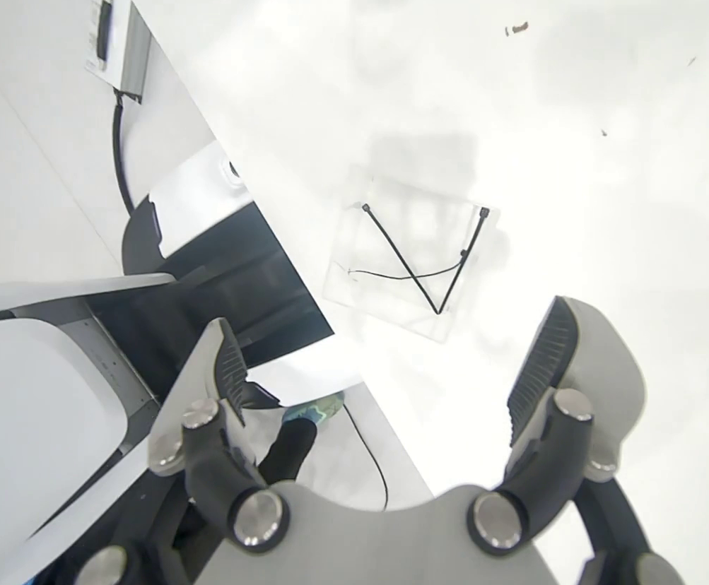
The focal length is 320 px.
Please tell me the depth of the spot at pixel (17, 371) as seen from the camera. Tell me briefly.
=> Maybe 0.252 m.
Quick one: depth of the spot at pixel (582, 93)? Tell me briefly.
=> It's roughly 0.171 m from the lens.
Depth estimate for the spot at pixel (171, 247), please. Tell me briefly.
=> It's roughly 0.712 m from the lens.
